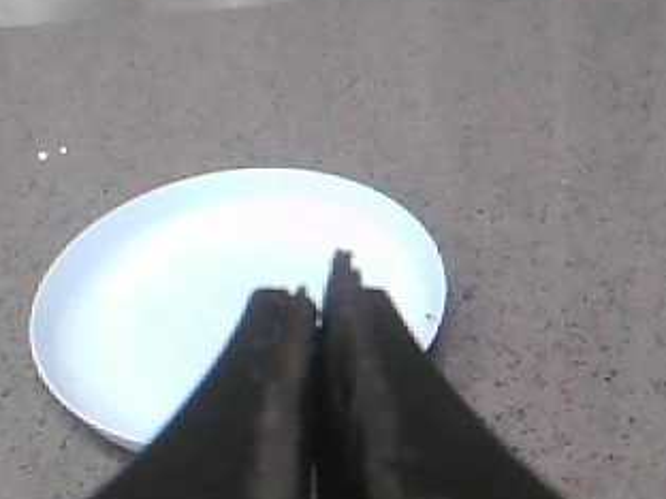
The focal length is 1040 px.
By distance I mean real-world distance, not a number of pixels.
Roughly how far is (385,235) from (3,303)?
186 mm

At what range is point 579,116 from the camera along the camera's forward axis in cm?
59.9

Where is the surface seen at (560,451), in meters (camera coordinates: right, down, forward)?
(0.087, 0.076, 0.415)

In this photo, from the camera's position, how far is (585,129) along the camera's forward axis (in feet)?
1.93

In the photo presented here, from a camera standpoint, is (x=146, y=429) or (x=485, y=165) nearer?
(x=146, y=429)

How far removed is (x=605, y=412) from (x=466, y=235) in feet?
0.41

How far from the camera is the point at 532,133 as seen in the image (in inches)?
23.18

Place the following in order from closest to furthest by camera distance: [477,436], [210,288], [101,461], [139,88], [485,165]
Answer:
[477,436]
[101,461]
[210,288]
[485,165]
[139,88]

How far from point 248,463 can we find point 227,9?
692 millimetres

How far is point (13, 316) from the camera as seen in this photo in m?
0.50

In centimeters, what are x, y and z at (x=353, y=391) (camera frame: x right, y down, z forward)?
(0.2, 1.3, 9.7)

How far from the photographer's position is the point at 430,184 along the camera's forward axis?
558mm

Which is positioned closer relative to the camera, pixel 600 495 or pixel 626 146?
pixel 600 495

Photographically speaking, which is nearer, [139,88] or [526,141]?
[526,141]

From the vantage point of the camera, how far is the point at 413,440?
0.09 meters

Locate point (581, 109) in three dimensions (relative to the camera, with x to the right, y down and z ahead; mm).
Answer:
(145, -81, 605)

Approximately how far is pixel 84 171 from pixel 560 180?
26.4 cm

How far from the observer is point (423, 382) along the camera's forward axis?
9.8cm

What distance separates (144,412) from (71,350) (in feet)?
0.17

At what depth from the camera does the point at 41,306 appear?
1.559 feet

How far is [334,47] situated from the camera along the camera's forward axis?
688mm

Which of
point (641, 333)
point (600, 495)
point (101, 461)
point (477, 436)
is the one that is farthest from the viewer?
point (641, 333)
